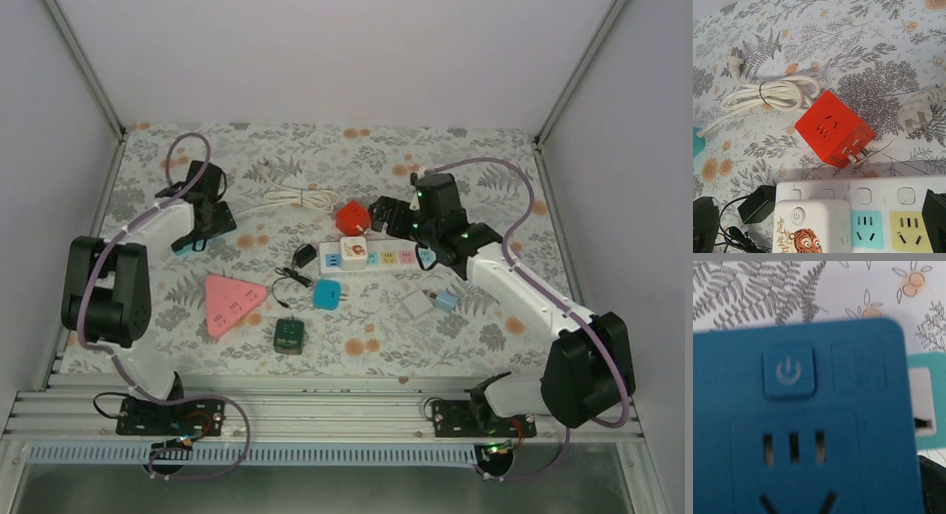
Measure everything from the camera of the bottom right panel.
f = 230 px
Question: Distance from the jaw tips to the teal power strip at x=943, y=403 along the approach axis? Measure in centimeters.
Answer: Approximately 2.7 cm.

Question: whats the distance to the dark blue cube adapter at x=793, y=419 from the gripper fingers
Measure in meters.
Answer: Approximately 0.049 m.

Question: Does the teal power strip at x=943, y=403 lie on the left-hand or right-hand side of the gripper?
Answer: Right.

